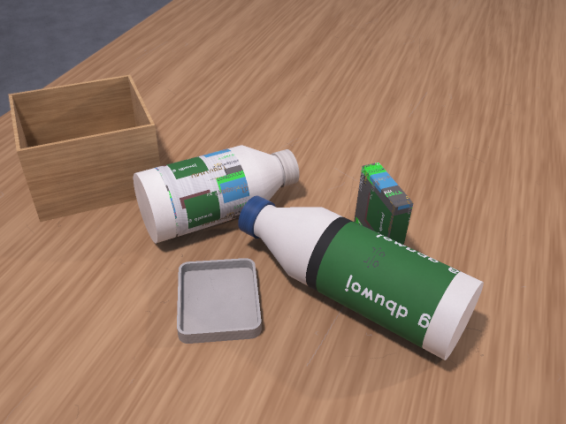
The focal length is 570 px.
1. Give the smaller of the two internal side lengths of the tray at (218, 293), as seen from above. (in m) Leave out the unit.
0.05
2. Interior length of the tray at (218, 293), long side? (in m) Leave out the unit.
0.06
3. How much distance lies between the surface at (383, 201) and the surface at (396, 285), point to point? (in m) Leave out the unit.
0.07
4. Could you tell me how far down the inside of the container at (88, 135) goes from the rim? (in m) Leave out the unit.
0.07
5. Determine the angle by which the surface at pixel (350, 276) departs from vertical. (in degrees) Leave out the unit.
32
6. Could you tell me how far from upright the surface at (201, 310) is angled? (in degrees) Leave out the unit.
90
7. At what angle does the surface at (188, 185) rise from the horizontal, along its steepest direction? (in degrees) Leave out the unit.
34
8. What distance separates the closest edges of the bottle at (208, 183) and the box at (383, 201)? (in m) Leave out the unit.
0.06
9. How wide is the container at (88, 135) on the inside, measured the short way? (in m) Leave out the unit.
0.09
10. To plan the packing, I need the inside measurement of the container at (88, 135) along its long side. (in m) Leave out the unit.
0.10
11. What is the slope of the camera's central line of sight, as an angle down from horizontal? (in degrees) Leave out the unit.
40
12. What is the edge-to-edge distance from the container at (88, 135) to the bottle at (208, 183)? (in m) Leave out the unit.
0.02
